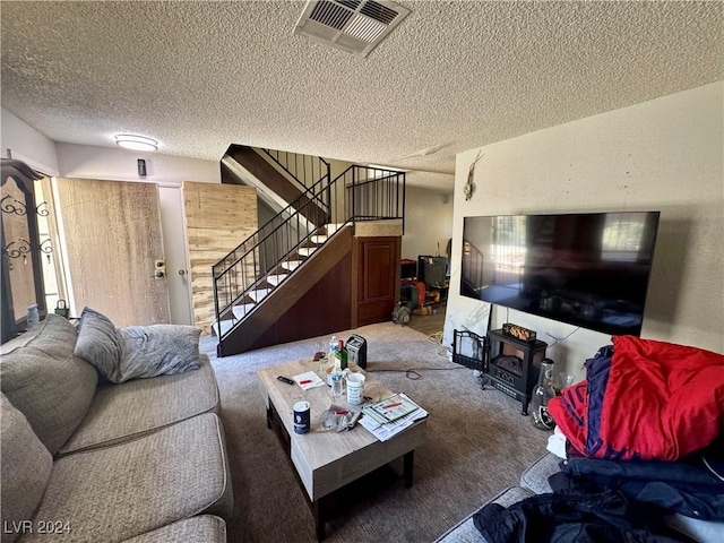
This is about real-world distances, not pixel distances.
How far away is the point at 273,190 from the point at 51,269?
275cm

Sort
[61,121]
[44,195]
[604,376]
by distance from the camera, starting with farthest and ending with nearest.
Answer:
[44,195], [61,121], [604,376]

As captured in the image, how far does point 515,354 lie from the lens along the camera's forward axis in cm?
265

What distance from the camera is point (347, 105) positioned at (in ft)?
7.18

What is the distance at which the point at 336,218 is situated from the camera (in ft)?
19.4

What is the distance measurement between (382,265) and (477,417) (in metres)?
2.59

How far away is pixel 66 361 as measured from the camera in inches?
62.1

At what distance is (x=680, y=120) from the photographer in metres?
1.93

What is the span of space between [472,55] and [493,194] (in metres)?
1.80

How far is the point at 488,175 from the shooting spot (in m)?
3.15

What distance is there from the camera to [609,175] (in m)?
2.27

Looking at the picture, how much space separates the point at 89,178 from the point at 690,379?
5159 mm

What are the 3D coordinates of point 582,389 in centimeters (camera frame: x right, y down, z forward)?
(106, 57, 141)

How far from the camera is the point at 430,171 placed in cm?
462

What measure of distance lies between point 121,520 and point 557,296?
2834mm

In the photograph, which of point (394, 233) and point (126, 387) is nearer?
point (126, 387)

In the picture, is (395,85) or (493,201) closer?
(395,85)

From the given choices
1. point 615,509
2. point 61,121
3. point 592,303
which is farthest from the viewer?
point 61,121

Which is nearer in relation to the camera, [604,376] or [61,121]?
[604,376]

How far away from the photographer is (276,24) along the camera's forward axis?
4.37 feet

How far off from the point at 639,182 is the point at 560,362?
5.11 ft

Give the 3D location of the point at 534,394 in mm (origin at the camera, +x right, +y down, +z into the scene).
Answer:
(1396, 993, 2377)

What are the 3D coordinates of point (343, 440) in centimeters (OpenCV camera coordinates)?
(-9, 86, 149)
